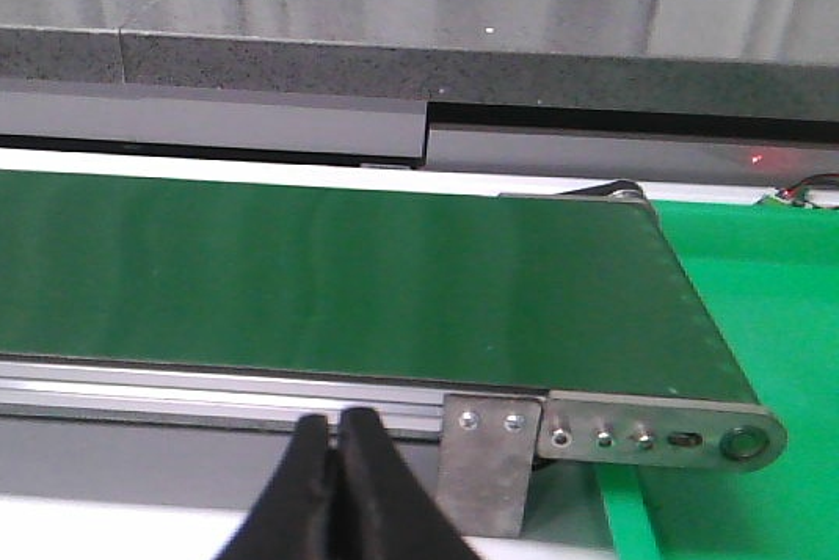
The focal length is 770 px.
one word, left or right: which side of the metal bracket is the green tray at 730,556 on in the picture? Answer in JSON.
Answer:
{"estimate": "right"}
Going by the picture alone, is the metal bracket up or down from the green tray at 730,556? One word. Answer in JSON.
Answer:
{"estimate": "up"}
